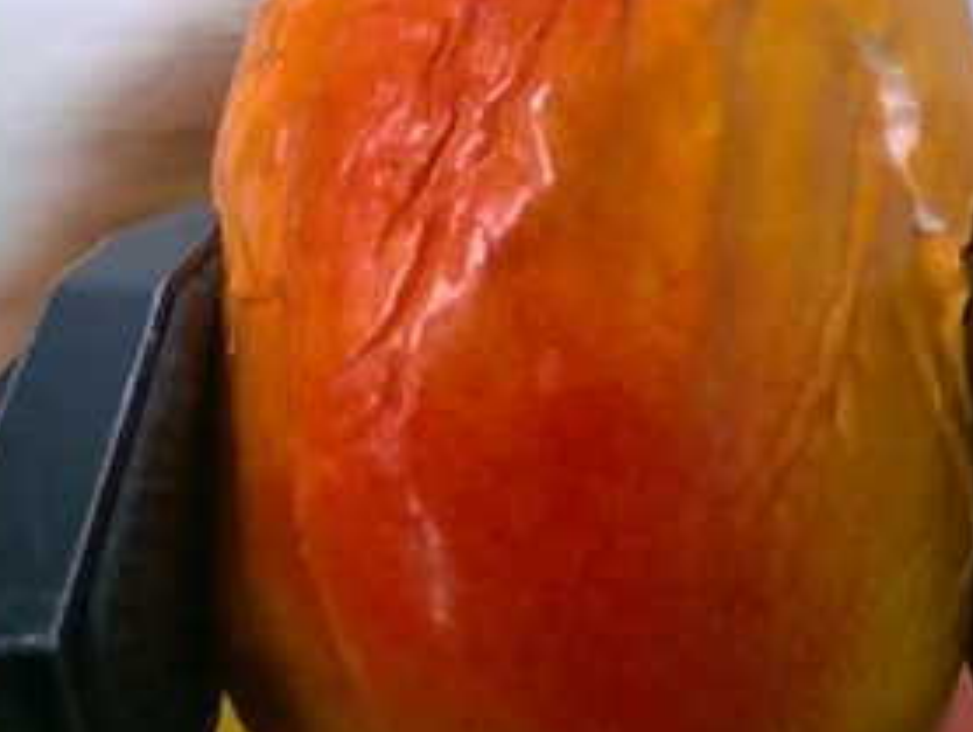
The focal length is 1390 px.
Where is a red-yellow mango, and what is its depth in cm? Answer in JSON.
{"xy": [600, 292], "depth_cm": 6.7}
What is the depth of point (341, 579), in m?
0.068
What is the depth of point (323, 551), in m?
0.069
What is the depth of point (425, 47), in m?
0.074
